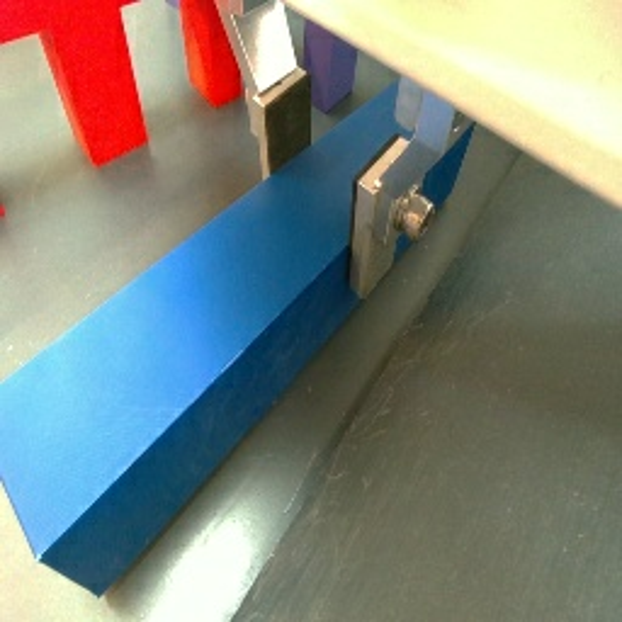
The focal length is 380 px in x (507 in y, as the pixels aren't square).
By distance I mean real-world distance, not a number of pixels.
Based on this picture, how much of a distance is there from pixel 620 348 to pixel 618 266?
0.102 feet

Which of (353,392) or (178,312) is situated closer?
(178,312)

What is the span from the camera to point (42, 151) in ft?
0.649

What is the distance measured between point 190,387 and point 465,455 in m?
0.072

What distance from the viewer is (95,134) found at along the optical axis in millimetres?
187

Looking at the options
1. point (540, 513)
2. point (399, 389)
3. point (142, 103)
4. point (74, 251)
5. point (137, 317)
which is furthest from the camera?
point (142, 103)

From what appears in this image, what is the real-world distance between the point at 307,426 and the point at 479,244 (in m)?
0.098

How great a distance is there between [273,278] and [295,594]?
0.212 feet

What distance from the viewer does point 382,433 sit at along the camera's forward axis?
4.68 inches

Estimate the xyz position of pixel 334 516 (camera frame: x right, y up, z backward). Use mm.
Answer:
(8, -44, -107)

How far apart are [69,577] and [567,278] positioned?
155mm

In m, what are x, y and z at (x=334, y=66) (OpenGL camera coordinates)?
(0.017, 0.105, -0.217)

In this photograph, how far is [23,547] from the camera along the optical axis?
0.116 metres

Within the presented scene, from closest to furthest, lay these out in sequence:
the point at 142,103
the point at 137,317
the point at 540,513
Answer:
1. the point at 540,513
2. the point at 137,317
3. the point at 142,103

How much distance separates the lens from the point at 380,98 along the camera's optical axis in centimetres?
16.2

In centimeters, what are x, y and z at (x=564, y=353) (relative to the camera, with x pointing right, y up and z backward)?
(7.1, -0.9, -10.2)

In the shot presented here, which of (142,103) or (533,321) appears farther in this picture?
(142,103)

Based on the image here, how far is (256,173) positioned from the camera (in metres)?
0.203

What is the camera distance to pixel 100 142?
0.624ft

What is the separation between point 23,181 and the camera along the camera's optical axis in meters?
0.187

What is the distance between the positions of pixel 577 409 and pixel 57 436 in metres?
0.124

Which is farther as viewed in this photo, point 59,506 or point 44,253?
point 44,253

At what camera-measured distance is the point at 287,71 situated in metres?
0.138
